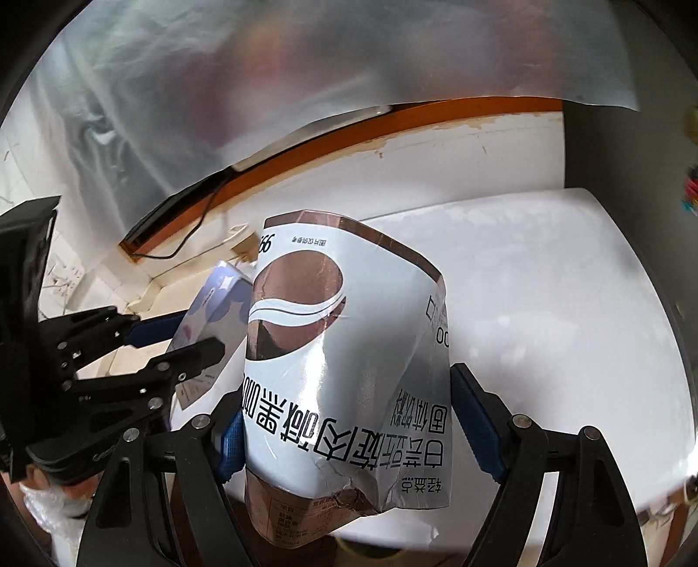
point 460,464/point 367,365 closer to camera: point 367,365
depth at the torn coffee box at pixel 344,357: 0.08 m
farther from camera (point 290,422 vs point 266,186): point 266,186
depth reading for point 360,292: 0.09 m
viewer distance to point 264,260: 0.09 m
